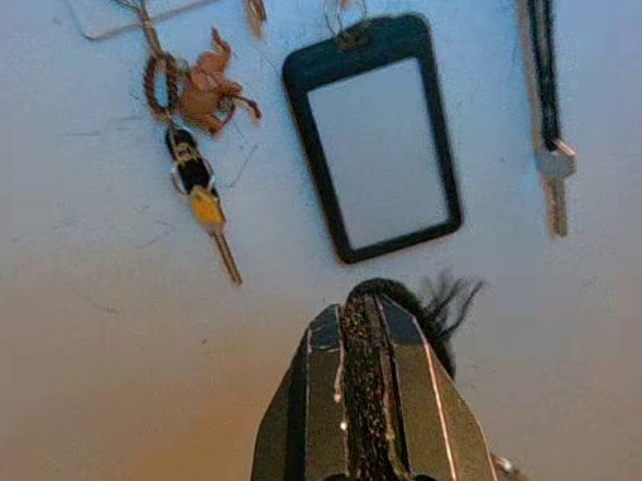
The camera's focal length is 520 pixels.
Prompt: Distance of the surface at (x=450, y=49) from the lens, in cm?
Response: Somewhere near 22.7 cm.

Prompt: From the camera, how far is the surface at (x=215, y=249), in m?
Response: Somewhere near 0.236 m.

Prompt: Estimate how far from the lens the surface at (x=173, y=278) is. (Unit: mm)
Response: It's roughly 237 mm from the lens.

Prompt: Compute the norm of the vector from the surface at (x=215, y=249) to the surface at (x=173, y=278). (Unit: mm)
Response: I get 24 mm.

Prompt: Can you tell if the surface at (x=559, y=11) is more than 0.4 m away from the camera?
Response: No

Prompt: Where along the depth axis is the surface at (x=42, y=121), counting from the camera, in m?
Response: The surface at (x=42, y=121) sits about 0.206 m away.

